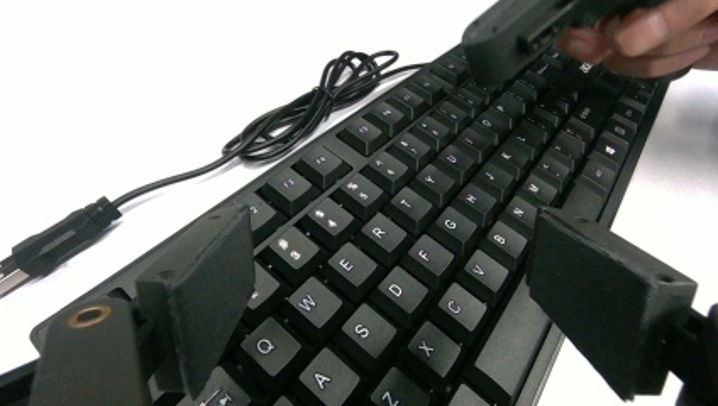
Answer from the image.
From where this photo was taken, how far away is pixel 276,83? It's 22.1 cm away.
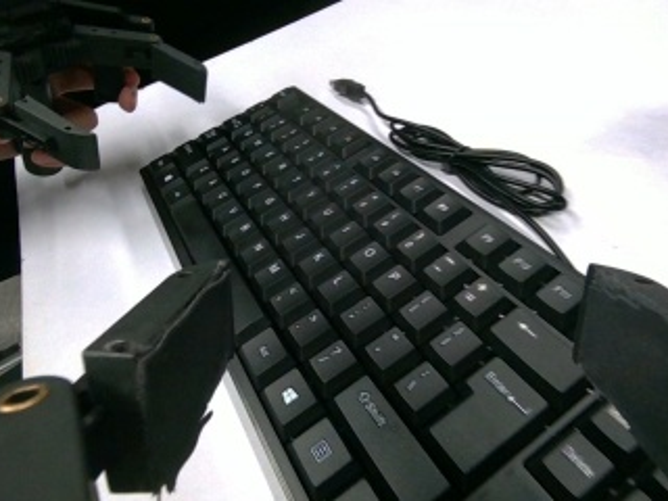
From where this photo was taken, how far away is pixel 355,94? It's 33.3 cm away.
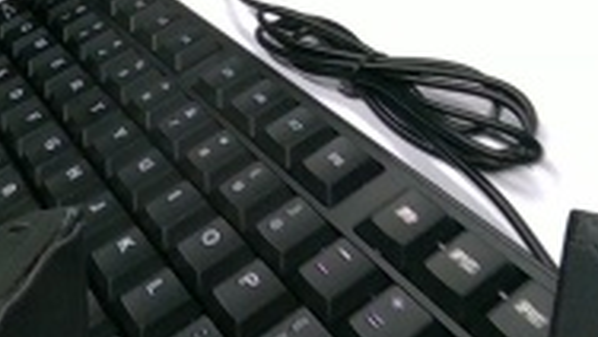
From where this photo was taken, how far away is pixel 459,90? It's 21.7 cm away.
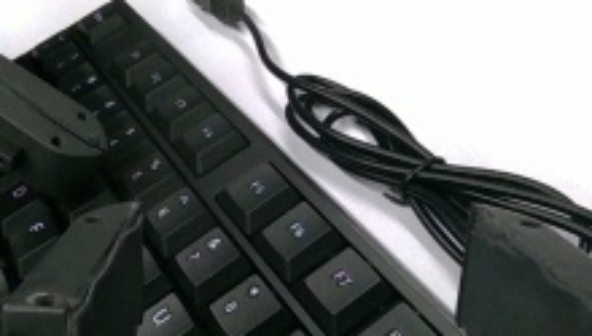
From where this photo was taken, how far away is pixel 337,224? It's 15.0 cm away.
